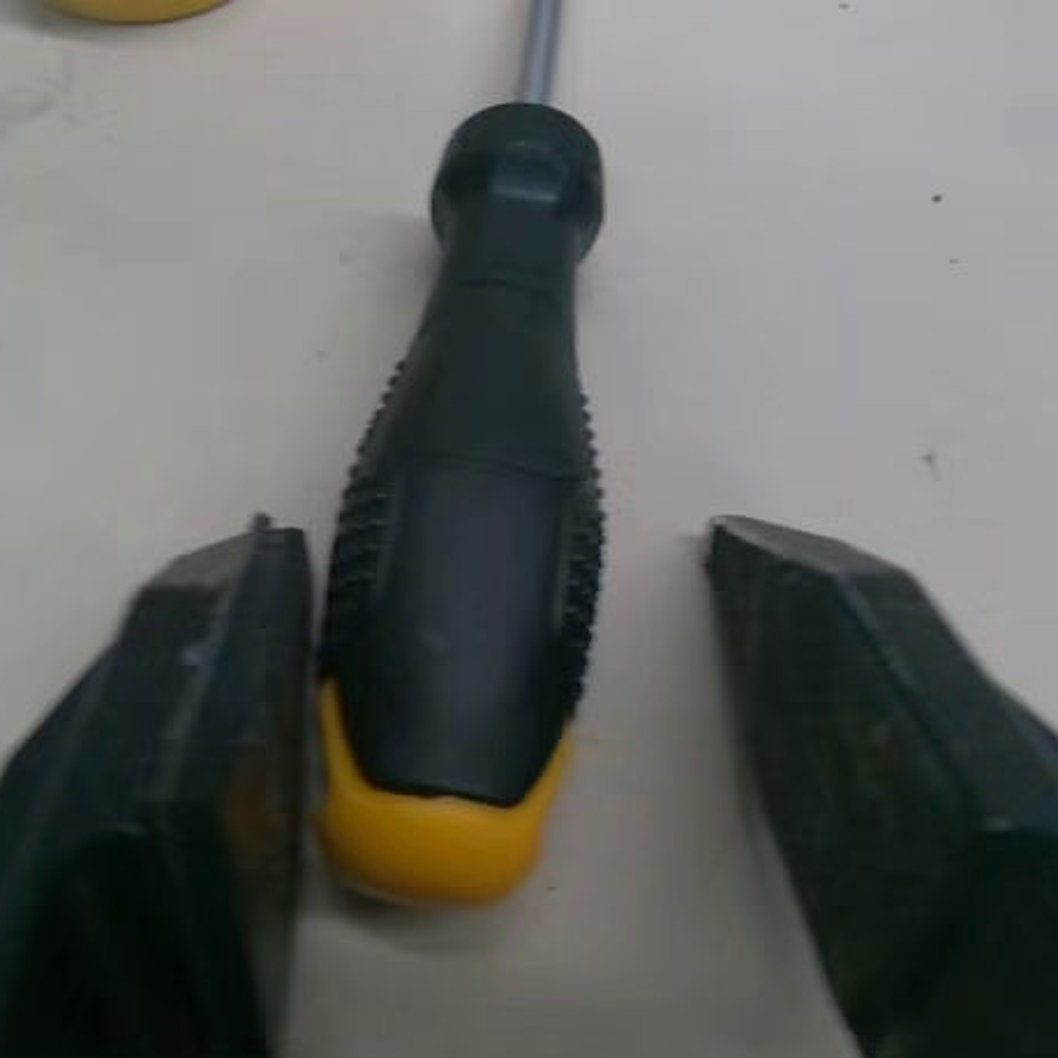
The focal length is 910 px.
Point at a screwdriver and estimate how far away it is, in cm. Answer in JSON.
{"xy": [467, 555], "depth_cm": 8.0}
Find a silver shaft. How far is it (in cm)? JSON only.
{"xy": [539, 68], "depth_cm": 12.5}
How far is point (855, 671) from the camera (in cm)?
6.8
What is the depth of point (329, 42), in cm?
13.4
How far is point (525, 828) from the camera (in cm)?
7.8
